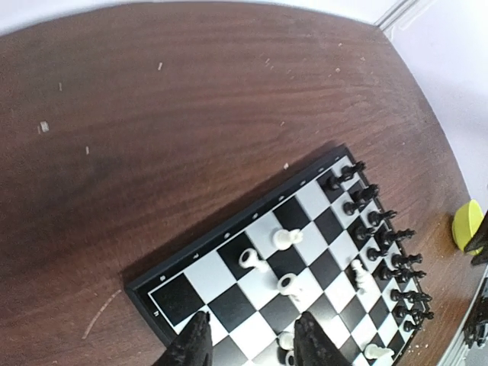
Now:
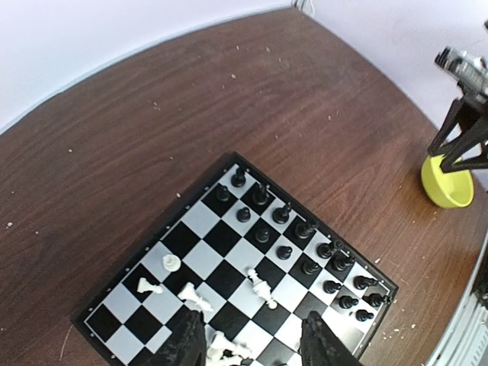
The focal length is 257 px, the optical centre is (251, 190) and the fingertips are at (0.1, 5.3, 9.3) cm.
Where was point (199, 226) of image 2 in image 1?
[311, 207]
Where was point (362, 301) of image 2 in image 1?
[409, 314]
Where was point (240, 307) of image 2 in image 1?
[332, 301]
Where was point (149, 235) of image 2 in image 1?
[252, 200]
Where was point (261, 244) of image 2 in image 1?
[359, 241]
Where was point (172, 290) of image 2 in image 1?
[275, 271]
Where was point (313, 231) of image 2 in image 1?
[392, 241]
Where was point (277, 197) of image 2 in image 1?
[373, 200]
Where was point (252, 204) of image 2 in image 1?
[356, 200]
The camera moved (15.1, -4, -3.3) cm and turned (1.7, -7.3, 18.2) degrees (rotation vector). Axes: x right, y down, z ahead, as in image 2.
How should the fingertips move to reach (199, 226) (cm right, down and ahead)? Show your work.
Same point in image 1: (311, 207)
Lens distortion: small
Corrected for the turn = (311, 207) rotated by (-1.7, 7.3, -18.2) degrees = (350, 190)
Disparity in x = 350 − 199 = 151 px
Pixels from centre = 350 − 251 = 99 px
Depth = (focal length × move right − pixels from centre × move ahead) ÷ disparity = (257 × 15.1 − 99 × (-3.3)) ÷ 151 = (3880.7 − (-326.7)) ÷ 151 = 4207.4 ÷ 151 = 27.9 cm
Right of the camera = (x − centre x) × depth ÷ focal length = (199 − 251) × 27.9 ÷ 257 = -5.6 cm
Down from the camera = (y − centre y) × depth ÷ focal length = (226 − 190) × 27.9 ÷ 257 = 3.9 cm
Offset = (right, down, depth) − fingertips = (-5.6, 3.9, 27.9) − (0.1, 5.3, 9.3) = (-5.7, -1.4, 18.6) cm
Between the fingers? no
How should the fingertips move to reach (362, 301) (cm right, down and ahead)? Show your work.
Same point in image 1: (409, 314)
Lens distortion: too large to triangulate
Estimated depth ≈ 27.0 cm
Right of the camera ≈ 13.4 cm
Down from the camera ≈ 13.3 cm
Offset = (right, down, depth) − fingertips = (13.4, 13.3, 27.0) − (0.1, 5.3, 9.3) = (13.3, 8.0, 17.7) cm
Between the fingers? no
